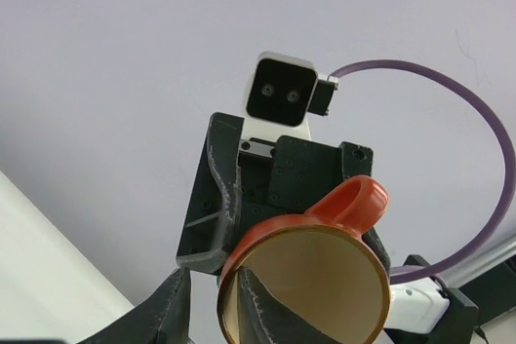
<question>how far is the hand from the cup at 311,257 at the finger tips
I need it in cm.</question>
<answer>approx. 3.9 centimetres</answer>
